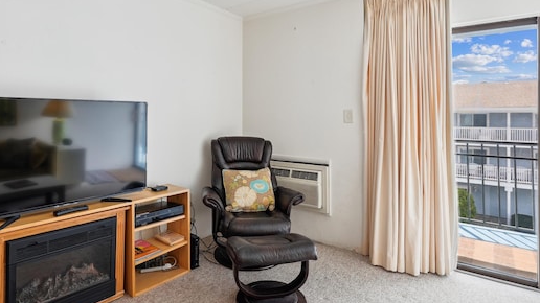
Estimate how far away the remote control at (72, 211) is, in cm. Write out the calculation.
Edge pixels: (53, 213), (88, 206)
True size parallel to the image plane ≈ 23.1 cm
Apparent size = √((88 - 53)² + (213 - 206)²) = 36 px
Focal length ≈ 330 px
Distance from the camera = focal length · true size / apparent size = 330 · 23.1 / 36 = 211.8 cm
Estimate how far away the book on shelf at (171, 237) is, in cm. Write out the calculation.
Edge pixels: (155, 236), (184, 239)
True size parallel to the image plane ≈ 24.6 cm
Apparent size = √((184 - 155)² + (239 - 236)²) = 29 px
Distance from the camera = focal length · true size / apparent size = 330 · 24.6 / 29 = 279.9 cm
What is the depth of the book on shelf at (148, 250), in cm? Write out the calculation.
Edge pixels: (133, 249), (159, 249)
True size parallel to the image plane ≈ 19.7 cm
Apparent size = 159 - 133 = 26 px
Distance from the camera = focal length · true size / apparent size = 330 · 19.7 / 26 = 250.0 cm
